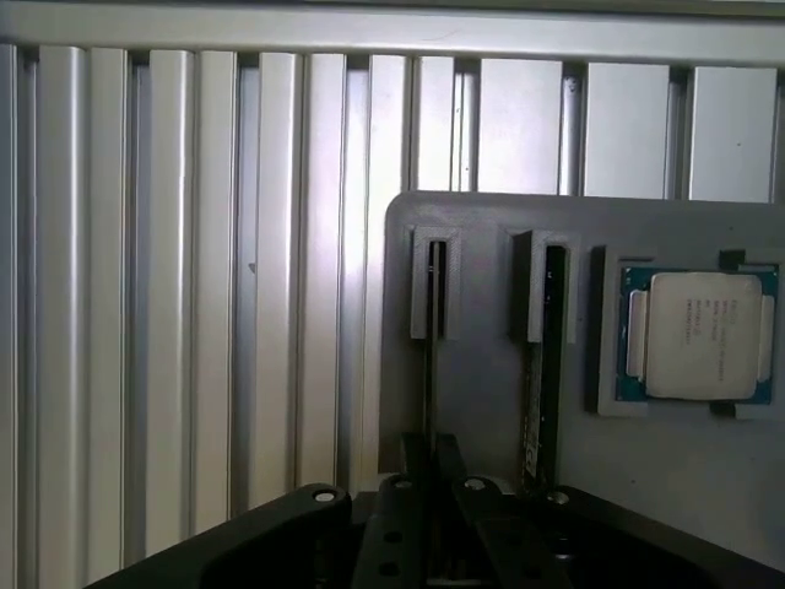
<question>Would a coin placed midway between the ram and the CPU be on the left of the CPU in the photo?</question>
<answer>yes</answer>
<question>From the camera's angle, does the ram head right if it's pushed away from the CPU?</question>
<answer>no</answer>
